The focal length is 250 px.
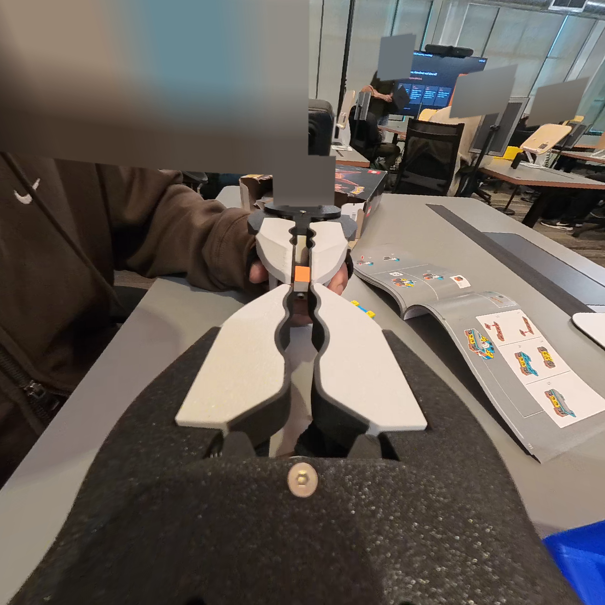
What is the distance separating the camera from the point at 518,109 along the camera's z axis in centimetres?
154.6

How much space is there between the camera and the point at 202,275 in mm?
336

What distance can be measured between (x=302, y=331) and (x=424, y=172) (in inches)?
92.08

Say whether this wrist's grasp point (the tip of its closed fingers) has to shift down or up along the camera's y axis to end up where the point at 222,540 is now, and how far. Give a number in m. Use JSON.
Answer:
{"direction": "down", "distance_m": 0.048}

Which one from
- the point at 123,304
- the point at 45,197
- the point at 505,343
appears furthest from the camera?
the point at 123,304

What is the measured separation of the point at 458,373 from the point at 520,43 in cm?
804.3

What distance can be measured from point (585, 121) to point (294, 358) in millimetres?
7925

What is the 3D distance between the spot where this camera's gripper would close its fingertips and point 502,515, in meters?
0.114

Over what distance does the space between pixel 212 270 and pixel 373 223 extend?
1.272ft

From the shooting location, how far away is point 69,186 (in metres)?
0.245

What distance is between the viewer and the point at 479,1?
4618 millimetres

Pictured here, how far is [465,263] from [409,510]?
492mm

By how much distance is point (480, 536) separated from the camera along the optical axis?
0.143 feet

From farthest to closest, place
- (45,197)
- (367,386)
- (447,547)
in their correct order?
(45,197) → (367,386) → (447,547)

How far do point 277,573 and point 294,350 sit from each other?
0.230 metres

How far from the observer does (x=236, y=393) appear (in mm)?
71

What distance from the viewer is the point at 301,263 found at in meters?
0.203

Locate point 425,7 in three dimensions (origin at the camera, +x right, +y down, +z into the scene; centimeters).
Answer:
(235.8, -564.0, 485.1)

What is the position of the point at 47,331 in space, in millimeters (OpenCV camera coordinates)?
(-217, 25, 215)

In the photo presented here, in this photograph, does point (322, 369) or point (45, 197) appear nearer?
point (322, 369)

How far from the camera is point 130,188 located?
0.307 meters

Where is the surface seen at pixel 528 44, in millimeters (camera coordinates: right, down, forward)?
(4386, -5003, 4917)

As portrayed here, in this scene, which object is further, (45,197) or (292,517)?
(45,197)

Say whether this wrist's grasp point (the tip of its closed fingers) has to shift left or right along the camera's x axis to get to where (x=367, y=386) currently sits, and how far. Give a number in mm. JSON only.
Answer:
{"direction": "right", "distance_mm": 19}

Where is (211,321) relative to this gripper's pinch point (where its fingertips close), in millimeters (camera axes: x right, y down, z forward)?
(-106, 31, 151)

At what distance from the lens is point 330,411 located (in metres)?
0.070

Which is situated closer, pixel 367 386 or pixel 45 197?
pixel 367 386
